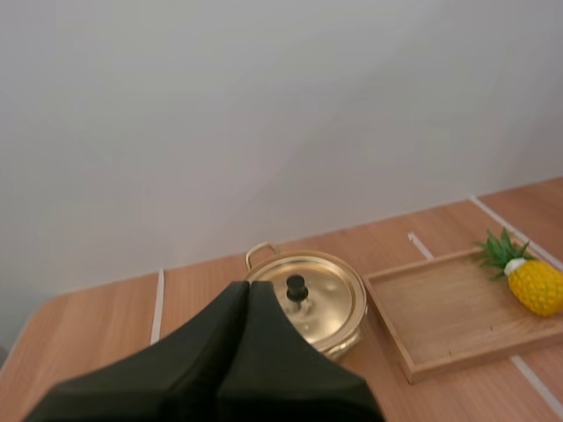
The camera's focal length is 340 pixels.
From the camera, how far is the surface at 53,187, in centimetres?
around 49.5 cm

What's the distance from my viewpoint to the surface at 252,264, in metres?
around 0.602 m

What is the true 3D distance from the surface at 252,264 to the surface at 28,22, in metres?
around 0.442 m

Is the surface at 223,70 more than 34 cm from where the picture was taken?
yep

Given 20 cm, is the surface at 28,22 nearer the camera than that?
nope

